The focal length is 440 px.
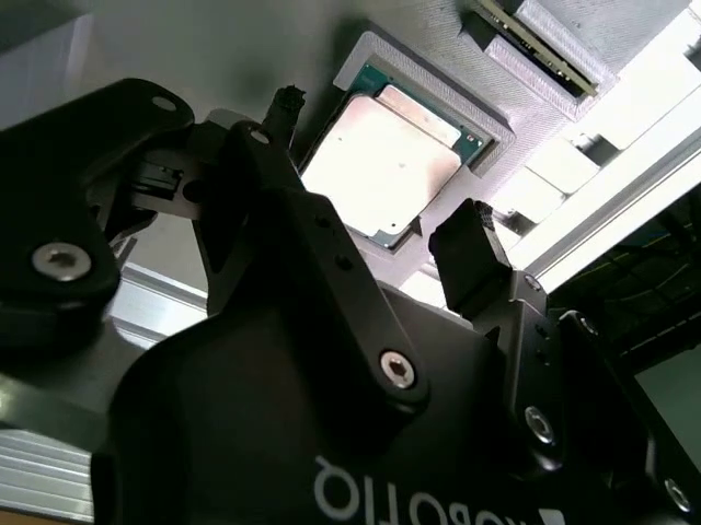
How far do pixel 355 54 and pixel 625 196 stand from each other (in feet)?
0.408

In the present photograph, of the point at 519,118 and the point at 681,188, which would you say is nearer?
the point at 519,118

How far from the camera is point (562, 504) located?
0.076m

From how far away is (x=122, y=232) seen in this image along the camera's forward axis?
0.107 meters

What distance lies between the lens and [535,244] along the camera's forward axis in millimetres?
189

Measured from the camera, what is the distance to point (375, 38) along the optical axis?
0.118 m

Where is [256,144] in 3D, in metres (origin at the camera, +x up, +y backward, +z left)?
(0.029, -0.109, 0.023)

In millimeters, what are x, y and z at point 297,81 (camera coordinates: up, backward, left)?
(57, -137, 16)

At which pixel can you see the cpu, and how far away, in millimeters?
(385,154), 140 millimeters

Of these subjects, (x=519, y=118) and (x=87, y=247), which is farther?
(x=519, y=118)

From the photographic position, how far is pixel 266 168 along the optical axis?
4.07 inches

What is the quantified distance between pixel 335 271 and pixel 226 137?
0.184 feet

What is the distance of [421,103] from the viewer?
0.429 ft

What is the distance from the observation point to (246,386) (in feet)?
0.209

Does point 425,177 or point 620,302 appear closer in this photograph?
point 425,177

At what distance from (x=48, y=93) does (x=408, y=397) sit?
0.136 metres

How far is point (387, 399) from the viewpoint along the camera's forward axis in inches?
2.52
